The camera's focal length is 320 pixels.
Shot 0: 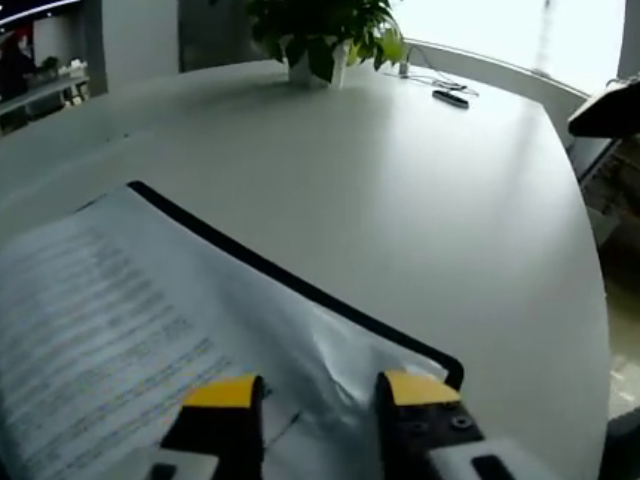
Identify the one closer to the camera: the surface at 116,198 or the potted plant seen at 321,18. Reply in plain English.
In the comparison between the surface at 116,198 and the potted plant seen at 321,18, the closer to the camera is the surface at 116,198.
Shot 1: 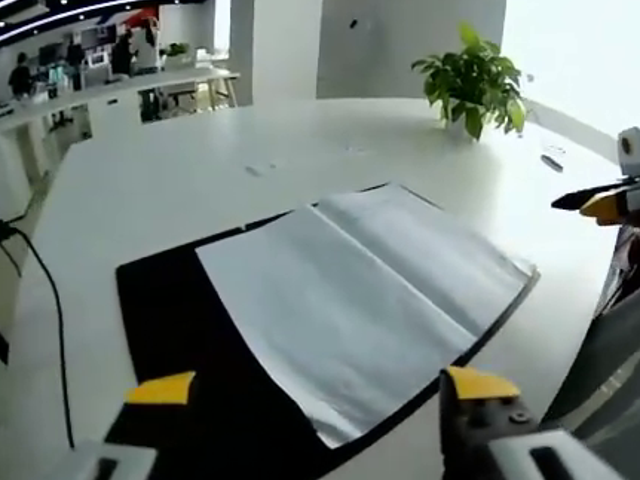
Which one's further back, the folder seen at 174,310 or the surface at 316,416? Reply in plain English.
Comparing how far the folder seen at 174,310 and the surface at 316,416 are from the camera, the farther is the folder seen at 174,310.
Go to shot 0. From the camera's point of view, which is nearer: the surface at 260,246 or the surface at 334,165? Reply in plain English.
Looking at the surface at 260,246 and the surface at 334,165, the camera sits closer to the surface at 260,246.
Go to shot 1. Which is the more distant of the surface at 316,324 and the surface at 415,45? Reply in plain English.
Comparing the surface at 415,45 and the surface at 316,324, the more distant object is the surface at 415,45.
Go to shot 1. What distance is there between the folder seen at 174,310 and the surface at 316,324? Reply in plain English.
The segment joining the folder seen at 174,310 and the surface at 316,324 has a length of 15 centimetres.
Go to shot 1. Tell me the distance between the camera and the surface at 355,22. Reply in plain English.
From the look of it, the surface at 355,22 is 291 centimetres from the camera.
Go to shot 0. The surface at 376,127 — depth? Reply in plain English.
The scene depth at the surface at 376,127 is 43 centimetres.
